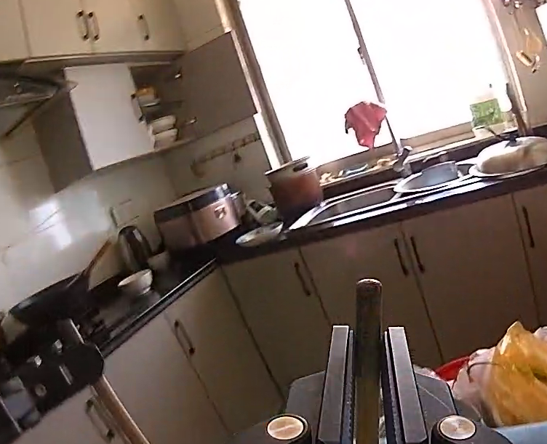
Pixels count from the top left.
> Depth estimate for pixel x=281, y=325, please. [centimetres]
171.1 centimetres
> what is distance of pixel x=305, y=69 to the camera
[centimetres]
203.4 centimetres
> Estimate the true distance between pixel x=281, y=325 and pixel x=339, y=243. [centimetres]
43.9 centimetres
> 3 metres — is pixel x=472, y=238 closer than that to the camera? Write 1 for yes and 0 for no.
1
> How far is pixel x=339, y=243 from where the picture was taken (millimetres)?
1491 millimetres
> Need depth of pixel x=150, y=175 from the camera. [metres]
2.291 metres
